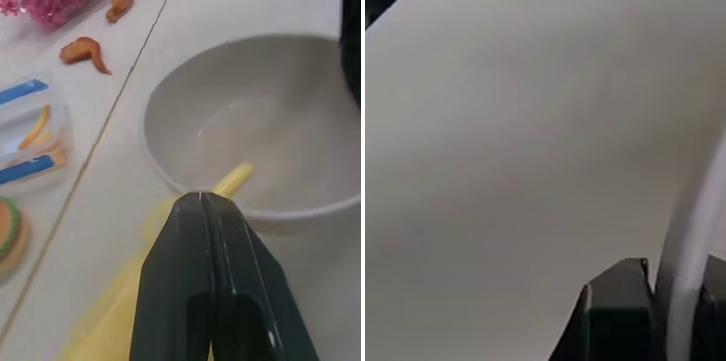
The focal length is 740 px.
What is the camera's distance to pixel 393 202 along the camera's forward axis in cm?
26.1

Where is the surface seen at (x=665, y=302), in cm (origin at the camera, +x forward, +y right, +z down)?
(7.9, 1.3, 1.3)

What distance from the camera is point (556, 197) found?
27.5 cm

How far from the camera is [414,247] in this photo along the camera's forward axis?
259 millimetres

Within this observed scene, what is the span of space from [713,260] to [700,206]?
0.41 inches

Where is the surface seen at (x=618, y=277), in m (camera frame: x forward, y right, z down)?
(0.082, 0.008, 0.011)

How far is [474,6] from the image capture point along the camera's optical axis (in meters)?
0.282

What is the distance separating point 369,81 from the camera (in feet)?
0.879

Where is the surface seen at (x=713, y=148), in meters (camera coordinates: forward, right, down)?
(0.078, 0.018, -0.003)

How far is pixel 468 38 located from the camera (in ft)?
0.915

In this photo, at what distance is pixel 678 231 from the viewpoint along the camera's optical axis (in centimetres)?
7.9

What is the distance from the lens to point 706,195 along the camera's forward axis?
77 mm

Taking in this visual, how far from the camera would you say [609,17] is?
0.297 metres
